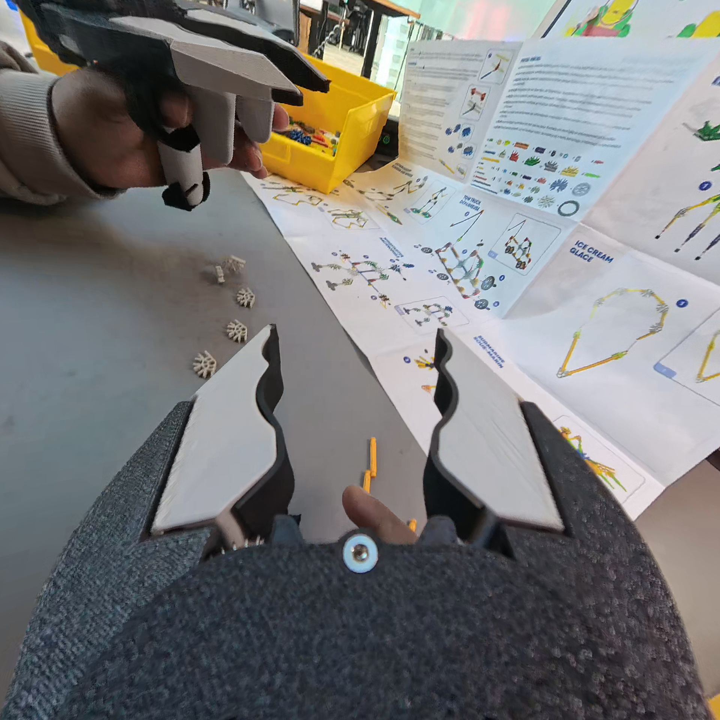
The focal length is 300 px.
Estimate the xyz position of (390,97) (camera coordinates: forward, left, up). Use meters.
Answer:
(0.517, -0.053, 0.450)

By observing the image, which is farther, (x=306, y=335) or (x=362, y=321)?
(x=362, y=321)

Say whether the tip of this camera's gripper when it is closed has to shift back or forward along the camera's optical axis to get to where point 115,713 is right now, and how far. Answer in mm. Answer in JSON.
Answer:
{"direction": "back", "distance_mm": 116}

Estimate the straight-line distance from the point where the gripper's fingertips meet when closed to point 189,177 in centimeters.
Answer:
19.8

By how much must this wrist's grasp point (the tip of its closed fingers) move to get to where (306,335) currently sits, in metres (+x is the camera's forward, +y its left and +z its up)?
(0.100, 0.045, 0.006)

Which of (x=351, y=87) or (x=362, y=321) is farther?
(x=351, y=87)

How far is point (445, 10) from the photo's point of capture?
382.8cm

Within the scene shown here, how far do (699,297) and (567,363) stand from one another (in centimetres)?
10.1

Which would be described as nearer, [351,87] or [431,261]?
[431,261]

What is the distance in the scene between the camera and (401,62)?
4488 mm

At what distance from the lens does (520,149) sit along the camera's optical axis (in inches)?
13.43

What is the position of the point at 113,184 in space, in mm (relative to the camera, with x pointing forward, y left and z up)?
(238, 195, 138)

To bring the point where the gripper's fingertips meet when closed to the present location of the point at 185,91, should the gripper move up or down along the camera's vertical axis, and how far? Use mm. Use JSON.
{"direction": "up", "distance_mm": 141}

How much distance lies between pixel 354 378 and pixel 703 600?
262mm

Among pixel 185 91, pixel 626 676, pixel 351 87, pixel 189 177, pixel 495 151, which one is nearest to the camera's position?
pixel 626 676

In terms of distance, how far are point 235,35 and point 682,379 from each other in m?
0.39

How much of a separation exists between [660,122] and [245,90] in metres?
0.33

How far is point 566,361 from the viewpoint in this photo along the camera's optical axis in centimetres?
27.9

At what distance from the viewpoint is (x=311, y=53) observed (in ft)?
10.78

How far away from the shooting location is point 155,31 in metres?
0.15

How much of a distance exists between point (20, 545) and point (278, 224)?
1.079 ft

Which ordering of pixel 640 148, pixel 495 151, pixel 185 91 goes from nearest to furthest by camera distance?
1. pixel 185 91
2. pixel 640 148
3. pixel 495 151

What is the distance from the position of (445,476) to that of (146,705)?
5.8 cm

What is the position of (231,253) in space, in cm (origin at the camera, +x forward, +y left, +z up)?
(29.7, 12.6, 10.5)

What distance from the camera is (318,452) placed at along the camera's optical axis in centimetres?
19.0

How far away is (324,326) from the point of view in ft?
0.87

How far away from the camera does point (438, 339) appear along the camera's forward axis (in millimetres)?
134
